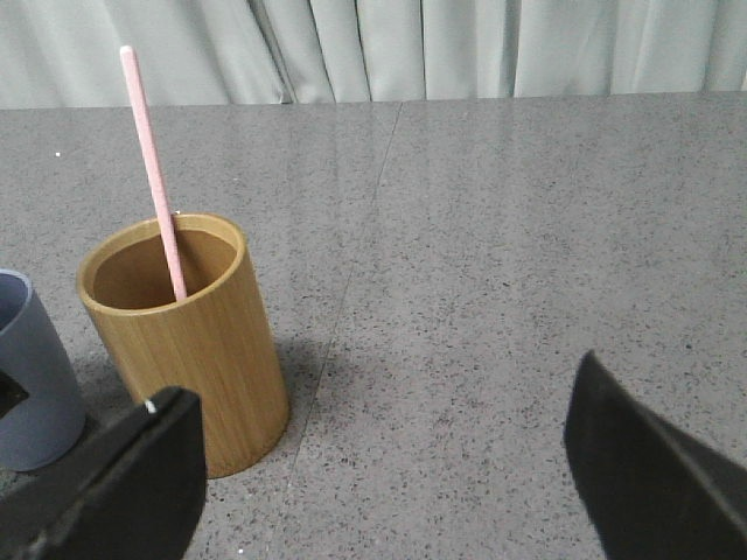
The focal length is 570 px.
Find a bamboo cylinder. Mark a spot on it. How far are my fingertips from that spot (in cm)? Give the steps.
Where the fingertips would meet: pixel (384, 424), depth ≈ 11.7 cm
Bamboo cylinder: pixel (206, 343), depth ≈ 27.3 cm
Ahead = object depth − fingertip depth = 27.3 − 11.7 = 15.6 cm
Right of the fingertips ≈ -8.1 cm
Down from the fingertips ≈ 0.5 cm
Distance = √(ahead² + right² + down²) = √(15.6² + (-8.1)² + 0.5²) = 17.6 cm
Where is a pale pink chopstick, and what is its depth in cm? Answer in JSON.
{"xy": [128, 57], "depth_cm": 28.9}
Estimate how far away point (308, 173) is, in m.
0.610
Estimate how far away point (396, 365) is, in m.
0.386
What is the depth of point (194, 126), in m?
0.732
